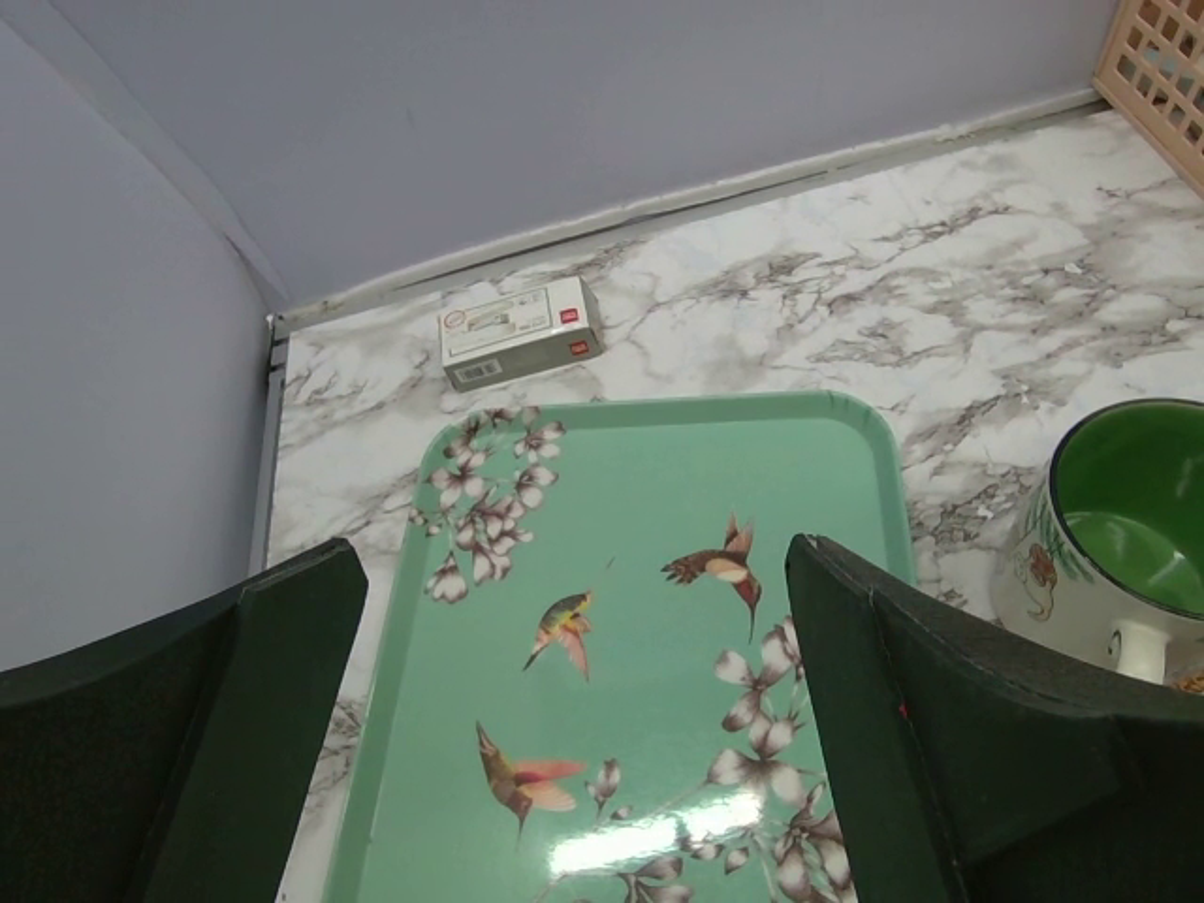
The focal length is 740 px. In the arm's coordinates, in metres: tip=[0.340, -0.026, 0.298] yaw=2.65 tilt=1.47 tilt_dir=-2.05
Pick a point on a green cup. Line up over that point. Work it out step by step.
Green cup: pixel (1097, 582)
Where the gripper would land: (700, 793)
Gap right in the image ≈ 0.172 m
Gap up in the image ≈ 0.051 m
Image right, in the arm's axes = (cos(yaw), sin(yaw)) = (cos(2.65), sin(2.65)) = (-0.882, 0.472)
Image up, in the arm's axes = (-sin(yaw), cos(yaw)) = (-0.472, -0.882)
Move = gap right · image right + gap up · image up = 0.172 · (-0.882, 0.472) + 0.051 · (-0.472, -0.882) = (-0.176, 0.036) m
Goal = tip + move = (0.340, -0.026) + (-0.176, 0.036) = (0.164, 0.010) m
Length of the move = √((-0.176)² + 0.036²) = 0.180 m
Lined up already (within 0.02 m)? 0.180 ≥ 0.02, so no
